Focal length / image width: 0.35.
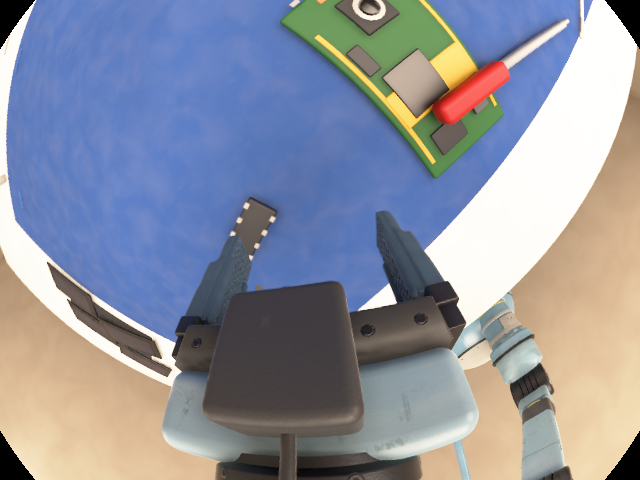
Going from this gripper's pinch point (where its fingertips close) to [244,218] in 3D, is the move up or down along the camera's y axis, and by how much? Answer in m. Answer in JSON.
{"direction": "up", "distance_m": 0.027}

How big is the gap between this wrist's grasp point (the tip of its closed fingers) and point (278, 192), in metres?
0.126

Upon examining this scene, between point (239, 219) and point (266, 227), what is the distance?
0.036 meters

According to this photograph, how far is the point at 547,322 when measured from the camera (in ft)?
2.812

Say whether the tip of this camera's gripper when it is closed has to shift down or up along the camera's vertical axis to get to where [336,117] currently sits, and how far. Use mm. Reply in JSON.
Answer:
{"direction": "up", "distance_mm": 131}

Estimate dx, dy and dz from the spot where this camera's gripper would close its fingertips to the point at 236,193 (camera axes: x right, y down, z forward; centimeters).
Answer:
(-9.5, -5.7, 10.1)

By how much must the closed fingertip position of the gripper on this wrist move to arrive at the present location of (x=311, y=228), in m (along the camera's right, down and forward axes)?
(-0.004, -0.015, 0.134)

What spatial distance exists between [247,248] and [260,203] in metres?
0.070

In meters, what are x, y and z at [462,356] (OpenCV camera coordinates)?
(0.567, 0.463, 0.683)

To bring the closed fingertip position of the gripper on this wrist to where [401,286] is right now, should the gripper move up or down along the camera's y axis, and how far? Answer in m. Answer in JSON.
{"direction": "down", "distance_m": 0.025}

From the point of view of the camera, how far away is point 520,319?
3.469 ft

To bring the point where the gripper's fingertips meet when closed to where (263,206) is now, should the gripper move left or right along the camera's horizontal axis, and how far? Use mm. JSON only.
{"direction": "left", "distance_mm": 61}

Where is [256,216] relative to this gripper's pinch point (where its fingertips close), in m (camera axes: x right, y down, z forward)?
(-0.071, -0.029, 0.111)

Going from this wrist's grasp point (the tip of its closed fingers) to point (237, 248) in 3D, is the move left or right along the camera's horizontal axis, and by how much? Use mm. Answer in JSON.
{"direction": "left", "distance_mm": 47}

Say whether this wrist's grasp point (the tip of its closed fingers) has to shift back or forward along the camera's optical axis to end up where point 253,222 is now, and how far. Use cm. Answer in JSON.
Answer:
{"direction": "forward", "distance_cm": 11.6}

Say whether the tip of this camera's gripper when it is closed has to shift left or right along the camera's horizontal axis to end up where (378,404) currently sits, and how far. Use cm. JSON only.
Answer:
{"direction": "right", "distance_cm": 2.2}

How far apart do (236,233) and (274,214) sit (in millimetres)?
60

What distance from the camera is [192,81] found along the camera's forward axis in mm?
177

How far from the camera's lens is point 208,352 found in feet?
0.211

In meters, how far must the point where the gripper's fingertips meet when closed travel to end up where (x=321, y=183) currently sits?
0.121
